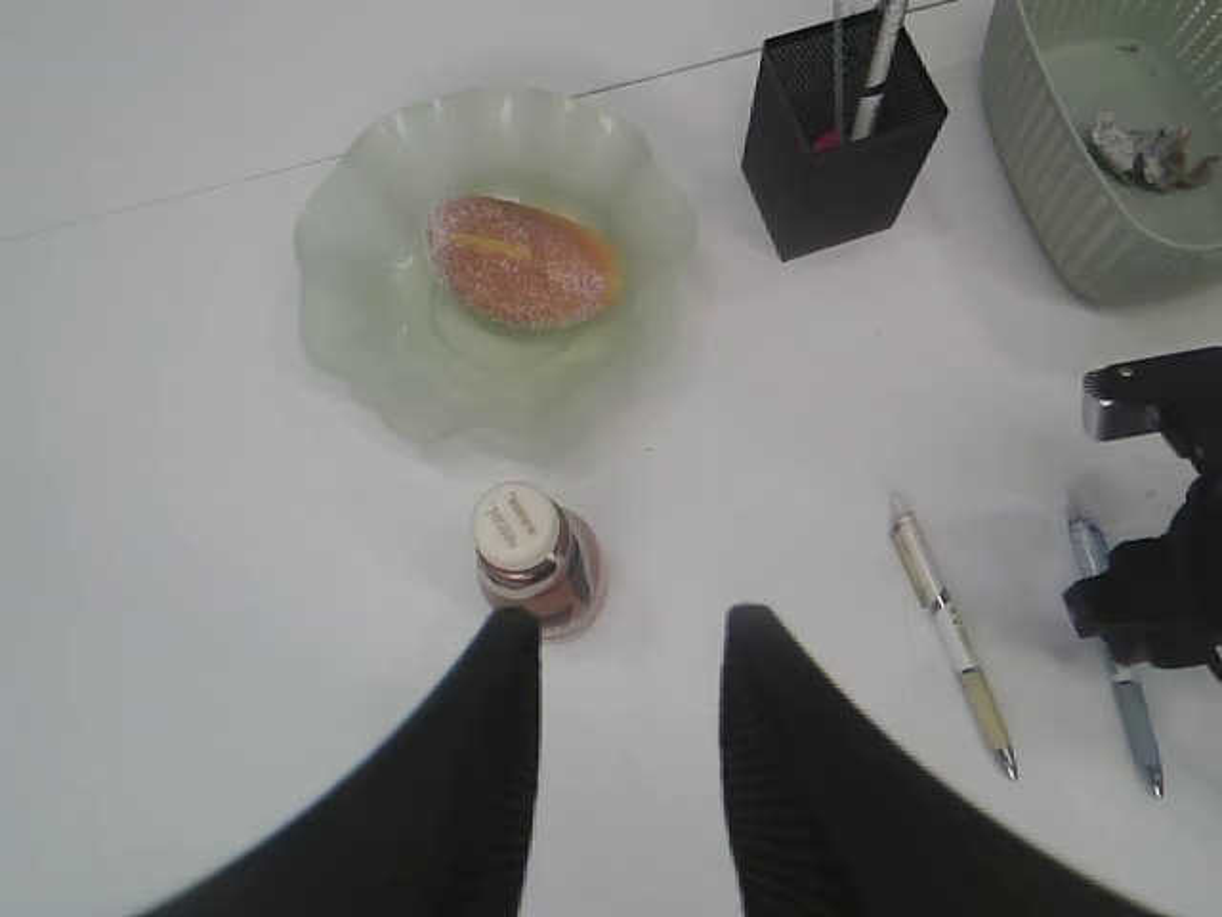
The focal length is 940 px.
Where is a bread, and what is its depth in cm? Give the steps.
Location: (520, 262)
Opposite edges: (428, 243), (619, 291)
Size in the image = sqrt((619 - 428)**2 + (291 - 243)**2) = 197 px
Real size ~ 10.9 cm
Distance = focal length * real size / size in the image = 940 * 10.9 / 197 = 52.0 cm
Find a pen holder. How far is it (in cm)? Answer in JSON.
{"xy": [825, 199], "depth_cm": 50.2}
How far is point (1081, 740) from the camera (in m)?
0.470
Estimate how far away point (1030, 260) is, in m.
0.556
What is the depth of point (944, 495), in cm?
51.2
